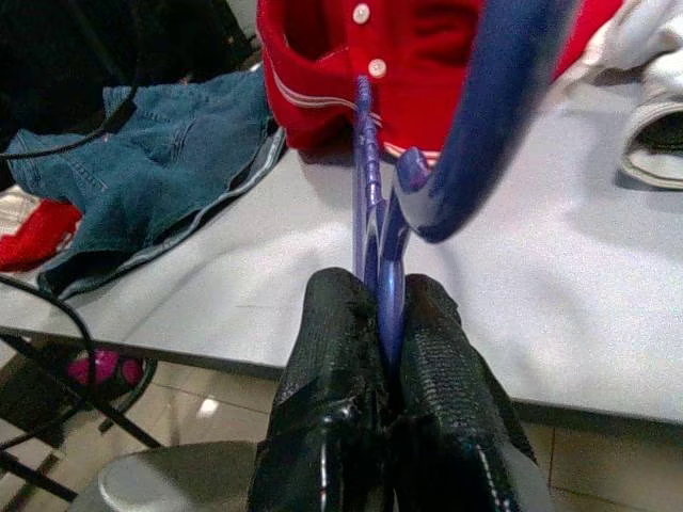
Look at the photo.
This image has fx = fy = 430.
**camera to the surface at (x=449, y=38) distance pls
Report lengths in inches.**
10.6 inches

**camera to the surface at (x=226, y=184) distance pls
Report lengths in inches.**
17.8 inches

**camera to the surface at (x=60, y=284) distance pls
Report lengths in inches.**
16.4 inches

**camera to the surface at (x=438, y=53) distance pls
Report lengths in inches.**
10.8 inches

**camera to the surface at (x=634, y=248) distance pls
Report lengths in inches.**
7.5 inches

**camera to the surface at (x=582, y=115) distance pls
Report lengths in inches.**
10.9 inches

